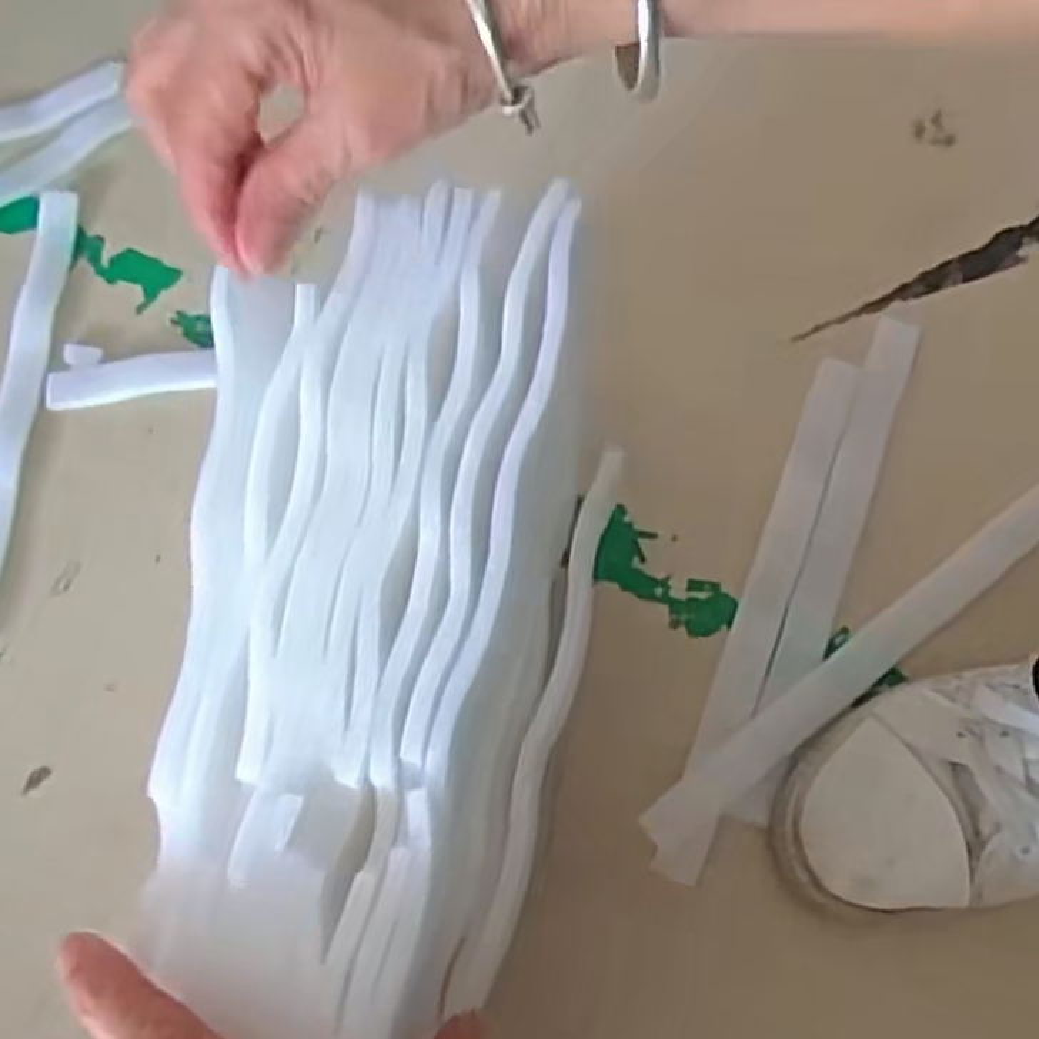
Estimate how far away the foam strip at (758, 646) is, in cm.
48.2
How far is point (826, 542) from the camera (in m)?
0.485
